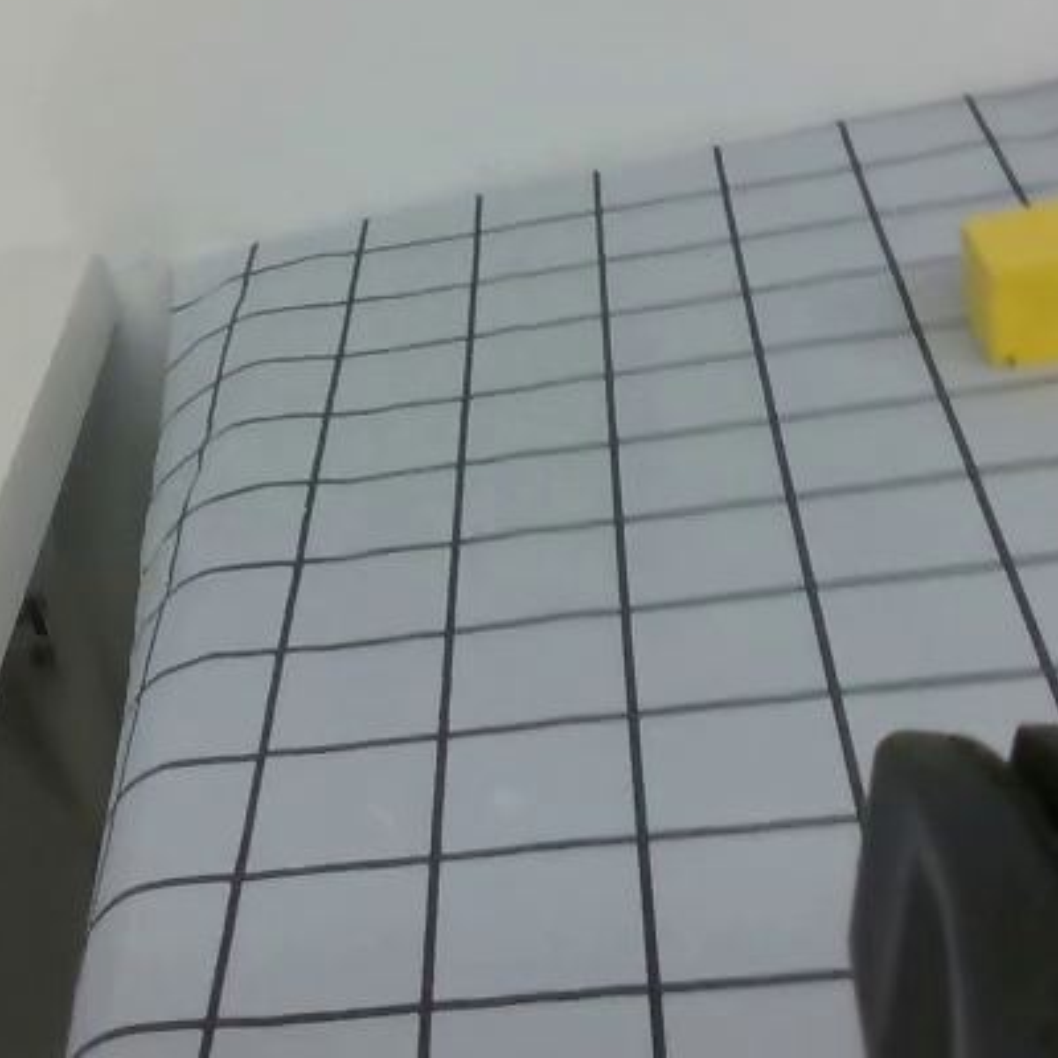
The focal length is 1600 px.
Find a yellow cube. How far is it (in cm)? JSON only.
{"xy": [1040, 281], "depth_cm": 46.1}
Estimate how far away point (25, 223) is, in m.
0.694
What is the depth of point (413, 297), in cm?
60.9
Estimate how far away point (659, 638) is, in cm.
41.7
